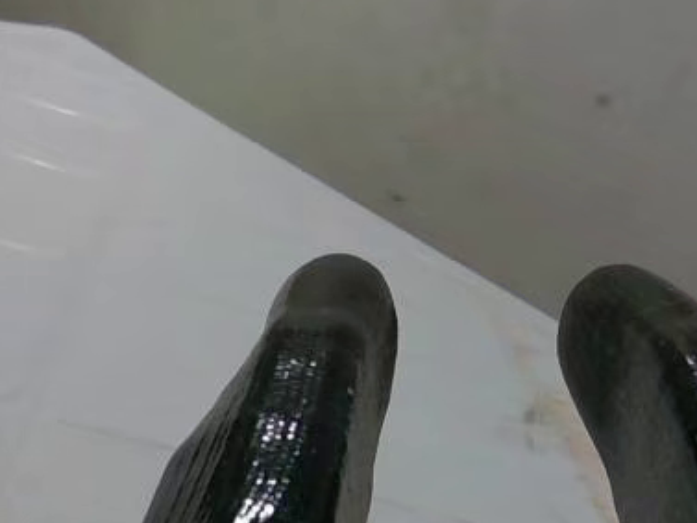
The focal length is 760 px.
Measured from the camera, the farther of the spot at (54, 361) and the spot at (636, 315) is the spot at (54, 361).
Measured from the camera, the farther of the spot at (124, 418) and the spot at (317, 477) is the spot at (124, 418).
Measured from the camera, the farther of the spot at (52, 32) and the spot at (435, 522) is the spot at (52, 32).
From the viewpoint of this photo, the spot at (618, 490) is 0.09 m away.
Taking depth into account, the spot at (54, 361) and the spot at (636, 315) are 0.24 m apart.
